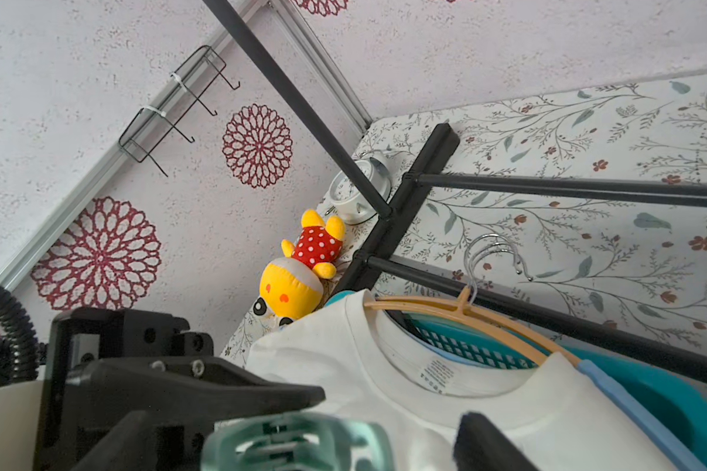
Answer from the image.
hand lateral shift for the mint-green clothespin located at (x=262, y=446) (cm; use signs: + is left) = +1.5
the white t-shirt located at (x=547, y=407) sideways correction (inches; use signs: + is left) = -6.1
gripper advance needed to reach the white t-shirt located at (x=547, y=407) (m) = 0.114
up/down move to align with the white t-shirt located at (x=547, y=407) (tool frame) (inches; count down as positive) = +5.1
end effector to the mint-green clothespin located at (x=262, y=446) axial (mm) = 17
